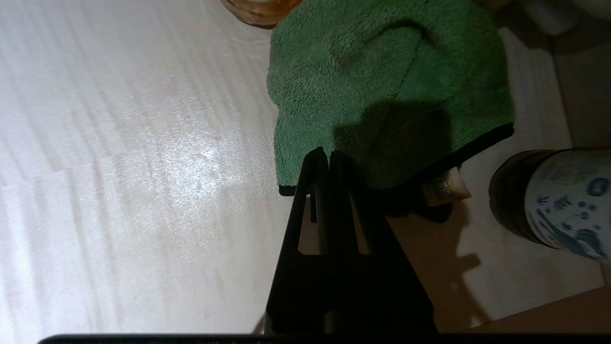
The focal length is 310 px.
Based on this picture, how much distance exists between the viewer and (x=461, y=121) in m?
0.171

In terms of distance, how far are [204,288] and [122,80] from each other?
0.545 ft

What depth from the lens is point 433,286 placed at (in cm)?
24.3

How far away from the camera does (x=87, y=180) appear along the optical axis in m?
0.225

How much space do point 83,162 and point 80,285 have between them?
92mm

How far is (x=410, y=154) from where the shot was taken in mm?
173

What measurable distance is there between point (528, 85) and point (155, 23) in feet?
0.928

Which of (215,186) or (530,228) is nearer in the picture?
(530,228)

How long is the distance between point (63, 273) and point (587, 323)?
0.406m

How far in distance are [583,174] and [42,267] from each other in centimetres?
35.2

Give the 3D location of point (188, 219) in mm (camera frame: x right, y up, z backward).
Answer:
(-89, -35, -230)

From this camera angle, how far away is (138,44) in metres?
0.224

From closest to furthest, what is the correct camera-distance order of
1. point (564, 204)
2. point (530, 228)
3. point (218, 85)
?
point (564, 204), point (530, 228), point (218, 85)

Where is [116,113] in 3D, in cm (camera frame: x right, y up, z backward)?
(-14.0, 4.4, -22.5)

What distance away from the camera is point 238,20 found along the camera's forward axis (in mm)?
227

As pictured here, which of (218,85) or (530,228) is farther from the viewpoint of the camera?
(218,85)

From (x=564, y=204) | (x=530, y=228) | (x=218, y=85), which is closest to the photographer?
(x=564, y=204)

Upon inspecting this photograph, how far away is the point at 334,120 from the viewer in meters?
0.164

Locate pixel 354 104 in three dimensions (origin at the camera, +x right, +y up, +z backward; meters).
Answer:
(0.025, 0.036, -0.160)

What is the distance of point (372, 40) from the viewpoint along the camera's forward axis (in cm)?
15.7

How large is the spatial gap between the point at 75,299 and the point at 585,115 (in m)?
0.396

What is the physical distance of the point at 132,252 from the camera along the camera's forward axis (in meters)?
0.229

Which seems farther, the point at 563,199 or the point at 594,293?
the point at 594,293
